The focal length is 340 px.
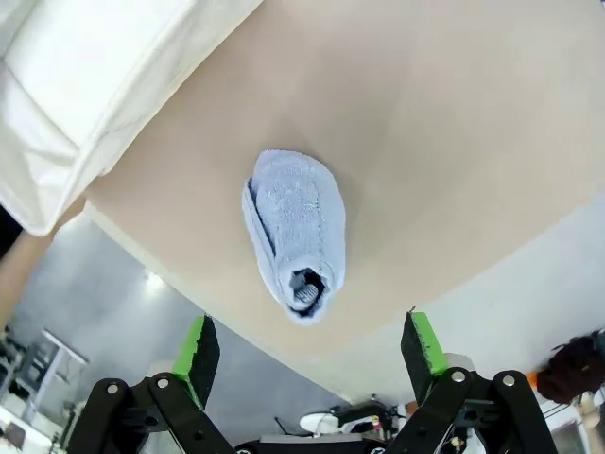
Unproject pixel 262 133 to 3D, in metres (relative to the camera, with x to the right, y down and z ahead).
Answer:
(-0.036, -0.090, 0.309)

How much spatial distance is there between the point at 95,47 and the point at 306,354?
0.489 meters

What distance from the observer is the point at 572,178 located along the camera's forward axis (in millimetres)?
299

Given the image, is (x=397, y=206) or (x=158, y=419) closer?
(x=158, y=419)

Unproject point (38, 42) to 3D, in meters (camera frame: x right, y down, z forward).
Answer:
(-0.277, -0.199, 0.241)

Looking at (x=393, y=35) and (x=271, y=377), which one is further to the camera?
(x=271, y=377)

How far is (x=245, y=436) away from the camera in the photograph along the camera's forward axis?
295.2cm

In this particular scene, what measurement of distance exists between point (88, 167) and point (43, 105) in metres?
0.180

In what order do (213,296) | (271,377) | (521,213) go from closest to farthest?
(521,213) → (213,296) → (271,377)

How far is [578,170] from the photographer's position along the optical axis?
0.293 m

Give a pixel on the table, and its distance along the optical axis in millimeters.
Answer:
(454, 142), 298 millimeters

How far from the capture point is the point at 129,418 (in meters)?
0.083

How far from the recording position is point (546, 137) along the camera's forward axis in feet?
0.918

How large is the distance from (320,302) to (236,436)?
3512 mm

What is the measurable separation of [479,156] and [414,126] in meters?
0.077

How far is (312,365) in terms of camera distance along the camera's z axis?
2.013 metres

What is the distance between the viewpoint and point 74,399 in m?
3.027

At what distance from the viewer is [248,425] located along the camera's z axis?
2.743m
